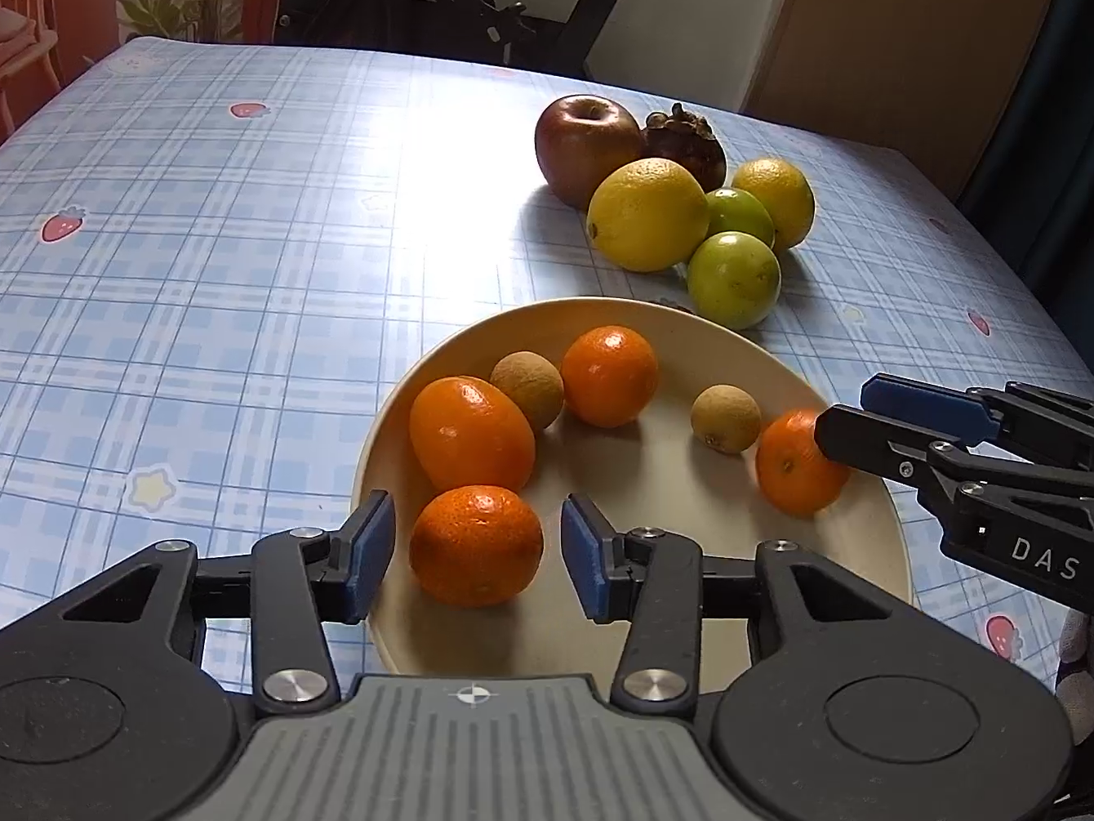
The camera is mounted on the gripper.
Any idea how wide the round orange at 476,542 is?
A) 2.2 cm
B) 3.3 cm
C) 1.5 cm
B)

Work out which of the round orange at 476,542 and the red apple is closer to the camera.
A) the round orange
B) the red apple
A)

